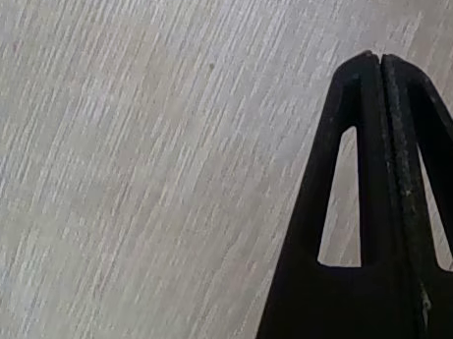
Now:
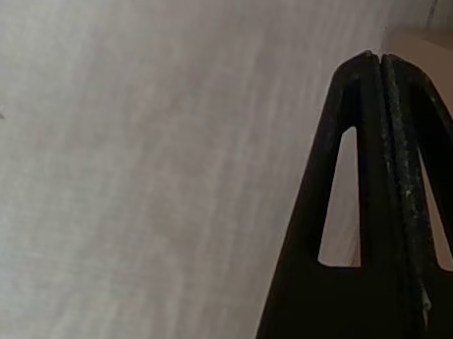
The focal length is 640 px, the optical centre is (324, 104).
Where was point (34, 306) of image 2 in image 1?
[217, 228]
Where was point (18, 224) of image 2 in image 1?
[213, 158]
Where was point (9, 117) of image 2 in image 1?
[218, 68]
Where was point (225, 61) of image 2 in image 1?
[389, 36]
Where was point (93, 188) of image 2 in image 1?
[275, 133]
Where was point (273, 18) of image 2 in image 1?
[431, 3]
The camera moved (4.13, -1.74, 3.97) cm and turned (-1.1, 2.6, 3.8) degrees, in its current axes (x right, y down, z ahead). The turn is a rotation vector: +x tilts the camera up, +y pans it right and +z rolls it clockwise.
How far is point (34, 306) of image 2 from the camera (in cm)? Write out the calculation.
Match in image 1: (217, 228)
Lens distortion: small
Corrected for the turn = (217, 228) rotated by (1.1, -2.6, -3.8) degrees = (195, 224)
Shift in x = 195 − 34 = 161 px
Pixels from centre = 195 − 324 = -129 px
Depth = (focal length × move right − pixels from centre × move ahead) / shift = (640 × 4.13 − (-129) × 3.97) / 161 = (2643.2 − (-512.13)) / 161 = 3155.33 / 161 = 19.6 cm
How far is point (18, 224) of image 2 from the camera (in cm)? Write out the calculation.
Match in image 1: (213, 158)
Lens distortion: small
Corrected for the turn = (213, 158) rotated by (1.1, -2.6, -3.8) degrees = (187, 154)
Shift in x = 187 − 18 = 169 px
Pixels from centre = 187 − 324 = -137 px
Depth = (focal length × move right − pixels from centre × move ahead) / shift = (640 × 4.13 − (-137) × 3.97) / 169 = (2643.2 − (-543.89)) / 169 = 3187.09 / 169 = 18.9 cm
